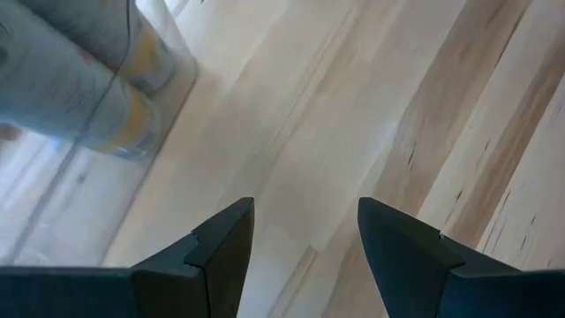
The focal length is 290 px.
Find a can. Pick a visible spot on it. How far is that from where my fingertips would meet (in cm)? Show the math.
Where the fingertips would meet: pixel (310, 211), depth ≈ 11.0 cm
Can: pixel (65, 98), depth ≈ 15.1 cm
Ahead = object depth - fingertip depth = 15.1 - 11.0 = 4.1 cm
Right of the fingertips ≈ -12.7 cm
Down from the fingertips ≈ -5.3 cm
Distance = √(ahead² + right² + down²) = √(4.1² + (-12.7)² + (-5.3)²) = 14.4 cm
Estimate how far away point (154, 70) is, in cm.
22.7
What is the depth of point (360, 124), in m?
0.225
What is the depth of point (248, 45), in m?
0.252
